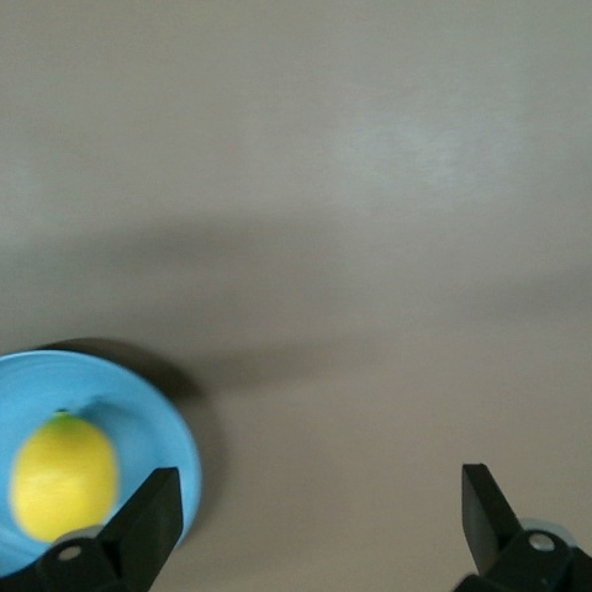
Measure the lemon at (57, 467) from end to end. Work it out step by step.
Real size ≈ 7.5 cm
Edges: (41, 427), (81, 526)
Apparent size = √((81 − 41)² + (526 − 427)²) = 107 px
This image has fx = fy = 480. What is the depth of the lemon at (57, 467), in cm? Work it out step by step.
Distance from the camera = focal length × real size ÷ apparent size = 480 × 7.5 ÷ 107 = 33.6 cm
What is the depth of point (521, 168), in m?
0.363
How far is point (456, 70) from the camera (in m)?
0.345
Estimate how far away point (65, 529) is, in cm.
32.7
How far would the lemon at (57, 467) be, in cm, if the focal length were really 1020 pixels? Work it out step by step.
Distance from the camera = focal length × real size ÷ apparent size = 1020 × 7.5 ÷ 107 = 71.5 cm
